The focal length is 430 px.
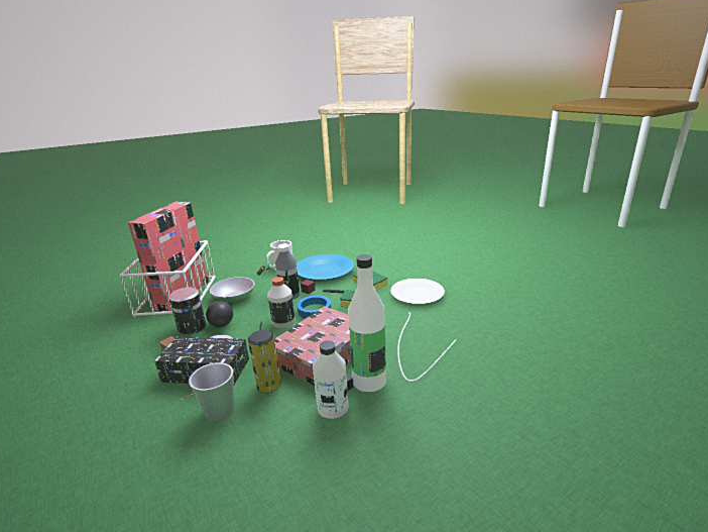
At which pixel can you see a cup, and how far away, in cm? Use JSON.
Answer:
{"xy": [217, 397], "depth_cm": 83.6}

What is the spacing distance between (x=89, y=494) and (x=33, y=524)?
77mm

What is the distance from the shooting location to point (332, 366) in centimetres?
81.4

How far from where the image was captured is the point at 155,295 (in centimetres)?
127.3

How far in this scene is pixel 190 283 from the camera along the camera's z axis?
1.37 m

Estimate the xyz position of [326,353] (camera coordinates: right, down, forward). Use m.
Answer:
(-0.052, 0.168, 0.811)

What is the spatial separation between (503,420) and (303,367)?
1.424ft

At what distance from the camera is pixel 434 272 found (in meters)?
1.44

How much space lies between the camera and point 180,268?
1.32 metres

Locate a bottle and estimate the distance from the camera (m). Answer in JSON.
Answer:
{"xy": [330, 382], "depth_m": 0.817}

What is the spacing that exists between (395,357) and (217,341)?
42.5cm

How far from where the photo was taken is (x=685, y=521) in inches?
24.26

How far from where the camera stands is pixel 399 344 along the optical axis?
3.516 ft

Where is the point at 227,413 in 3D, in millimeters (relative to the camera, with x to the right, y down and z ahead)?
(-255, 299, 871)

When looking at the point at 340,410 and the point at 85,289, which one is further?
the point at 85,289

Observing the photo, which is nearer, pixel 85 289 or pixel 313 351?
pixel 313 351

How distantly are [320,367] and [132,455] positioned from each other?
0.38 m

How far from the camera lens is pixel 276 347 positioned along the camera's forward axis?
986 millimetres

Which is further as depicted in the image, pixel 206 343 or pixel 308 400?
pixel 206 343

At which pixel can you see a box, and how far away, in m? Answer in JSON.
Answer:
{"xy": [199, 355], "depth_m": 0.974}
